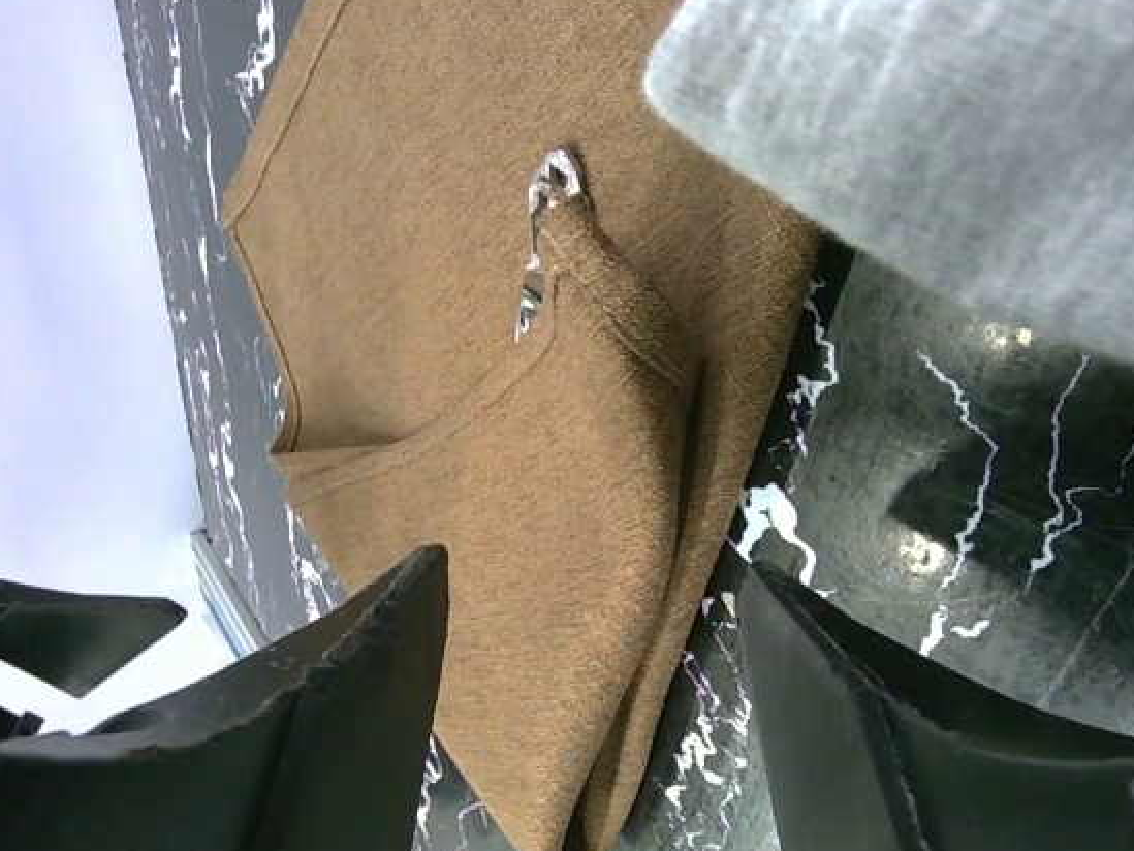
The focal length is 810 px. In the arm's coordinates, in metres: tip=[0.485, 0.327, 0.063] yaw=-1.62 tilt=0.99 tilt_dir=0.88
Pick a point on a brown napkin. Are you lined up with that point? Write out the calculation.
Brown napkin: pixel (575, 457)
Spot straight below the gripper: (745, 505)
Gap right in the picture ≈ -0.047 m
Gap up in the picture ≈ 0.002 m
Picture right, in the arm's axes = (cos(yaw), sin(yaw)) = (cos(-1.62), sin(-1.62)) = (-0.049, -0.999)
Picture up, in the arm's axes = (-sin(yaw), cos(yaw)) = (0.999, -0.049)
Move = gap right * picture right + gap up * picture up = -0.047 * (-0.049, -0.999) + 0.002 * (0.999, -0.049) = (0.004, 0.047) m
Target = tip + move = (0.485, 0.327) + (0.004, 0.047) = (0.489, 0.374) m
Length of the move = sqrt(0.004^2 + 0.047^2) = 0.047 m
Lined up (within 0.02 m)? 0.047 >= 0.02, so no
